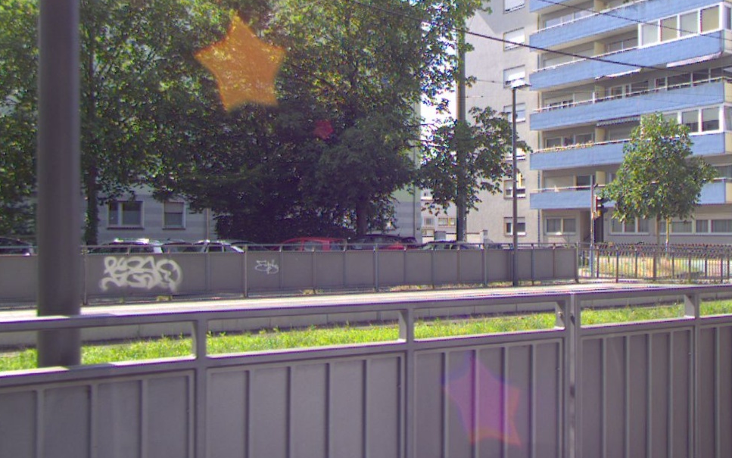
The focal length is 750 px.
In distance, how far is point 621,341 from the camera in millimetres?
9315

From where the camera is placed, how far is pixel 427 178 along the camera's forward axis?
85.3 feet

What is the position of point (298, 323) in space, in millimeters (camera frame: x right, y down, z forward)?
(-1004, 1364, 11249)

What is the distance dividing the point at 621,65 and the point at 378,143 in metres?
25.9

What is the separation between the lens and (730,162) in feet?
136

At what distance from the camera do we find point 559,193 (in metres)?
50.1

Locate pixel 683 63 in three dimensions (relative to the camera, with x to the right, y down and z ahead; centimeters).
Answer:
(1898, -950, 4381)

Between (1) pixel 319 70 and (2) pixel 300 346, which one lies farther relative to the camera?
(1) pixel 319 70

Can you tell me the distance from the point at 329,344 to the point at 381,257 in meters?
6.45

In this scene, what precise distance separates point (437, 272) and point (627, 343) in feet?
24.7

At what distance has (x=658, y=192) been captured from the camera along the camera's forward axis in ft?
97.2

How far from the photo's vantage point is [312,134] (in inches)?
1089

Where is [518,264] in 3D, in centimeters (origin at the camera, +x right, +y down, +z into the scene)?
(361, 81, 1751)

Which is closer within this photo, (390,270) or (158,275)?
(158,275)

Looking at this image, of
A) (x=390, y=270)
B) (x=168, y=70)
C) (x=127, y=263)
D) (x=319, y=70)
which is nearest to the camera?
(x=127, y=263)

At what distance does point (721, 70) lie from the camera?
150ft

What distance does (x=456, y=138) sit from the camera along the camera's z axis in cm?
2605

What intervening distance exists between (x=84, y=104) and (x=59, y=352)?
17.6m

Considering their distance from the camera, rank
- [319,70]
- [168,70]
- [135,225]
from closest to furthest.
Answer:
1. [168,70]
2. [319,70]
3. [135,225]

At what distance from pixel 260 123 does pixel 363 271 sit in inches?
469

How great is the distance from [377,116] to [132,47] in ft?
26.7

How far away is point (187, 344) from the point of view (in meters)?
9.31

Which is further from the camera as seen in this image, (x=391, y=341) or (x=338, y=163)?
(x=338, y=163)
